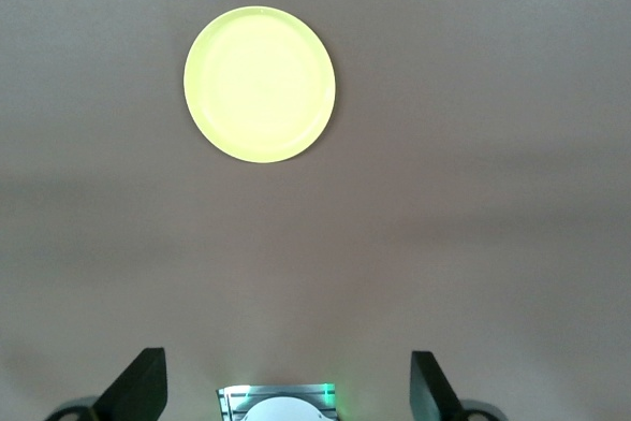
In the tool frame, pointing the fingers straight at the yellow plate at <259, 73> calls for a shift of 62 millimeters to the left and 187 millimeters up.
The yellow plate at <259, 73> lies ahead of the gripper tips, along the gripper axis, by 376 millimeters.
